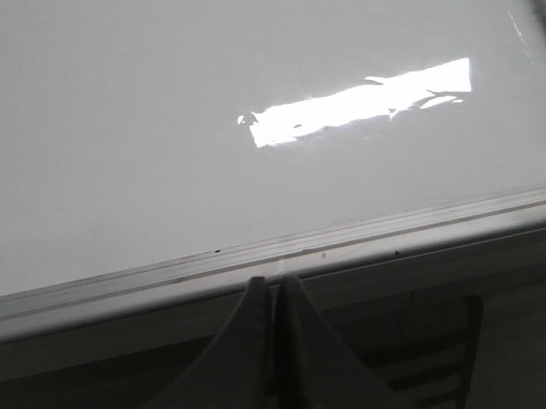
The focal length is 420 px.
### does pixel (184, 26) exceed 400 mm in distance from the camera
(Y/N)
N

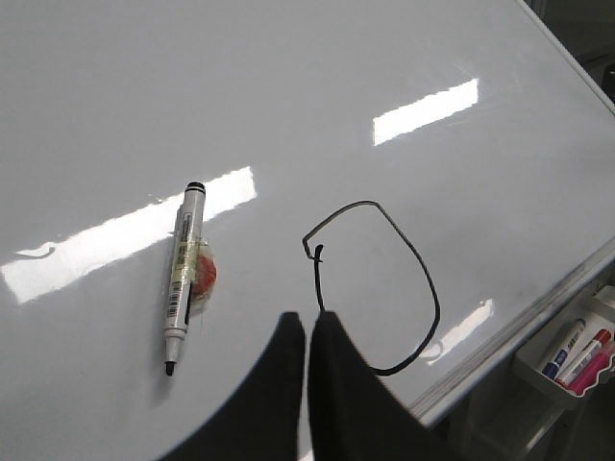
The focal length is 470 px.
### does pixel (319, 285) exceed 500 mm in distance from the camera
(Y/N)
N

